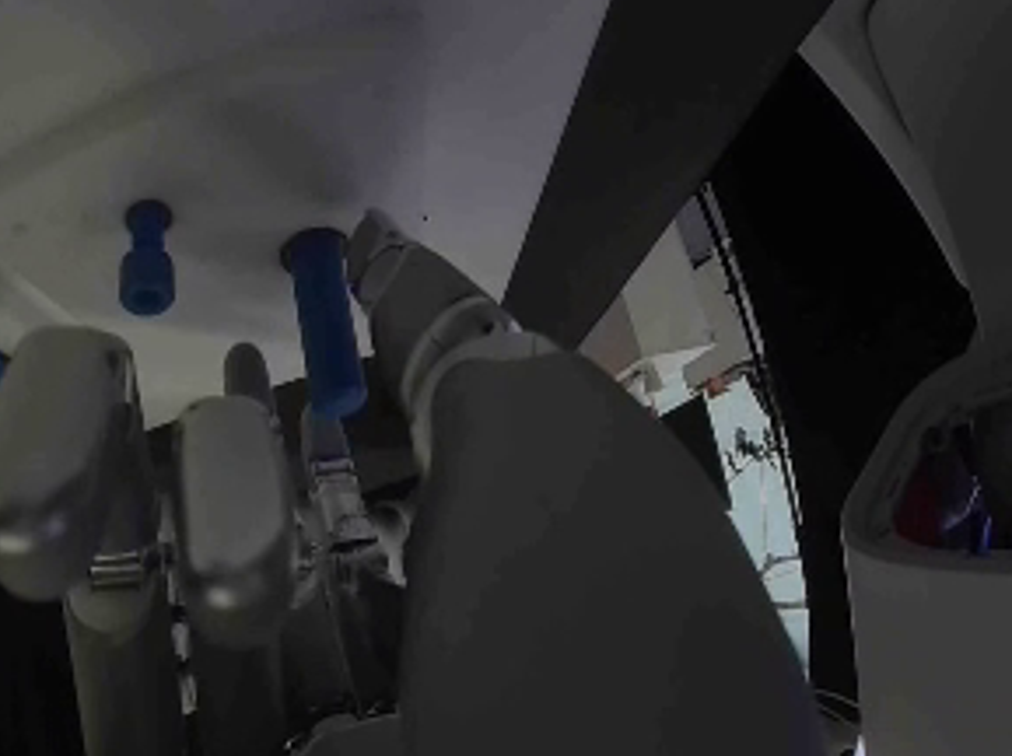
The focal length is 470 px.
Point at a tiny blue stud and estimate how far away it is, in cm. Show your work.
Position in the image: (145, 274)
Edge pixels: (147, 201), (147, 316)
Span in pixels = 316 - 201 = 115 px
Physical span ~ 2.3 cm
Depth = focal length * physical span / span in pixels = 470 * 2.3 / 115 = 9.4 cm
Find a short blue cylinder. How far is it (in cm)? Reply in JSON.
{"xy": [313, 260], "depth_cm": 12.8}
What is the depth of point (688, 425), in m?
1.584
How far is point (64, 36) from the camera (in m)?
0.059
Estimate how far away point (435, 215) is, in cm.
15.6
